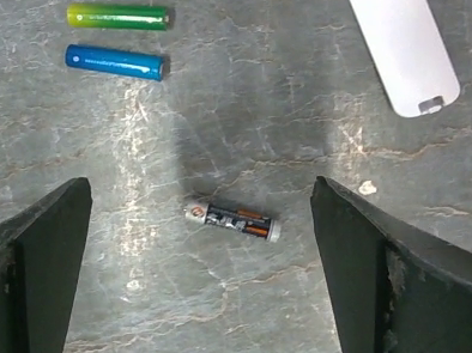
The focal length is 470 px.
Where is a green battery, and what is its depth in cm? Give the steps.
Position in the image: (153, 18)
Opposite edges: (67, 15), (170, 18)
Apparent size = √((170 − 67)² + (18 − 15)²) = 103 px
Physical size ≈ 4.4 cm
Depth = focal length × physical size / apparent size = 470 × 4.4 / 103 = 20.1 cm
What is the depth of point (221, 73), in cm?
20.5
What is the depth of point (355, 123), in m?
0.201
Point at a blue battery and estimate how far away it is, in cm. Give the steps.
Position in the image: (103, 60)
Opposite edges: (67, 54), (162, 69)
Apparent size = √((162 − 67)² + (69 − 54)²) = 96 px
Physical size ≈ 4.3 cm
Depth = focal length × physical size / apparent size = 470 × 4.3 / 96 = 21.1 cm
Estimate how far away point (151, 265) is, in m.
0.221
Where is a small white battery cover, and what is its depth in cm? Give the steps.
Position in the image: (401, 34)
Opposite edges: (370, 53), (436, 27)
Apparent size = √((436 − 370)² + (53 − 27)²) = 71 px
Physical size ≈ 2.7 cm
Depth = focal length × physical size / apparent size = 470 × 2.7 / 71 = 17.9 cm
